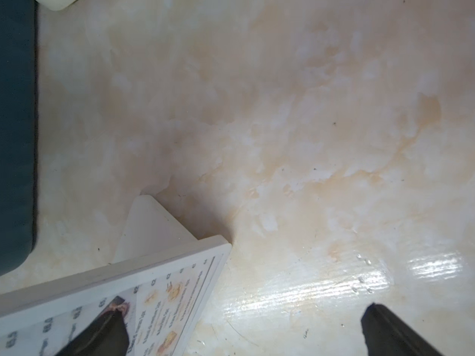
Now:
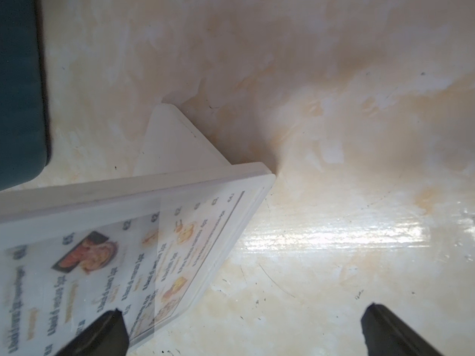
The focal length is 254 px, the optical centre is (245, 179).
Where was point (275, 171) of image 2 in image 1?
[230, 241]
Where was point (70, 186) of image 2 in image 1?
[85, 271]
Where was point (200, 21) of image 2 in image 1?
[168, 137]
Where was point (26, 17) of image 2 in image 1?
[28, 135]
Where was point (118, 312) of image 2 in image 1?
on the gripper
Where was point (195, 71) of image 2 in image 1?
[166, 171]
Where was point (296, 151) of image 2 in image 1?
[244, 223]
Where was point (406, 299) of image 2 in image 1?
[338, 331]
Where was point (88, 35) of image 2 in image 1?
[80, 146]
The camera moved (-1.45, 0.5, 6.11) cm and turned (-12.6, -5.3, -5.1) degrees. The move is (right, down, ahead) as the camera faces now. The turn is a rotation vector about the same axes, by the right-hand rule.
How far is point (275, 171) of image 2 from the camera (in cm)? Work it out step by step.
In image 1: (230, 241)
Lens distortion: small
Corrected for the turn = (230, 241) rotated by (12.6, 5.3, 5.1) degrees = (251, 183)
Parallax in x = 251 - 275 = -24 px
Pixels from centre = 251 - 245 = 6 px
Depth = (focal length · move right - pixels from centre · move ahead) / parallax = (254 · (-1.45) - 6 · 6.11) / (-24) = (-368.3 - 36.66) / (-24) = -404.96 / (-24) = 16.9 cm
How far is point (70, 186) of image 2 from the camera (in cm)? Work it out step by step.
In image 1: (85, 271)
Lens distortion: small, but non-square pixels can throw off triangulation
Estimated depth ≈ 8.5 cm
